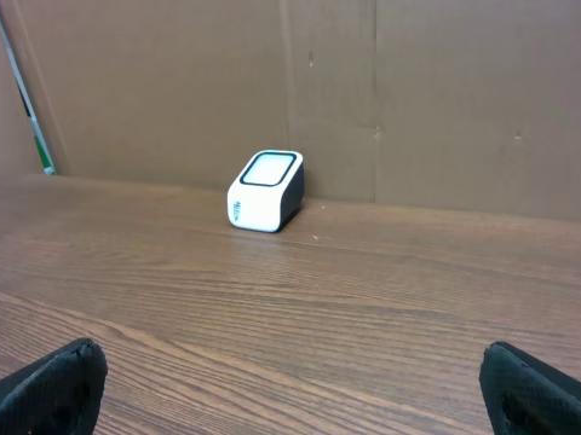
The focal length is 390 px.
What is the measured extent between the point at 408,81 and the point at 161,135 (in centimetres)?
49.2

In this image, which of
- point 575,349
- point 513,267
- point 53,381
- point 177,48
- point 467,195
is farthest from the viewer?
point 177,48

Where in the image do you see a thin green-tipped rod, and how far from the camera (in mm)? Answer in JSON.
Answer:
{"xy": [41, 146], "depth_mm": 988}

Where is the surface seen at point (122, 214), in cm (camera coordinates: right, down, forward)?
(-29.6, -0.5, 69.5)

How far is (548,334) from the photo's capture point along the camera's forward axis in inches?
13.66

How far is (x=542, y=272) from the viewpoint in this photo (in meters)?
0.432

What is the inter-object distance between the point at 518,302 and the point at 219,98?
0.557 m

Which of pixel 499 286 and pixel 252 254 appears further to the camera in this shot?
pixel 252 254

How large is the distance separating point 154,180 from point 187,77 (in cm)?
25.1

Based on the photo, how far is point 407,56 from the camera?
0.542 meters

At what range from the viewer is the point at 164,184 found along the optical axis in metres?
0.824

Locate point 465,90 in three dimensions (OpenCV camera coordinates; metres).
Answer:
(0.239, -0.174, 0.529)

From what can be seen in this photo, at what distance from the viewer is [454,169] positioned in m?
0.577

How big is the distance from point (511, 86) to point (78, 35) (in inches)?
31.18

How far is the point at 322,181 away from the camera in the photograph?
67.6cm

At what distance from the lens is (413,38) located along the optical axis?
20.85 inches

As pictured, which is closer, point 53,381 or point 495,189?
point 53,381

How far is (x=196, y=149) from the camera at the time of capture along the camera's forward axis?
30.29 inches
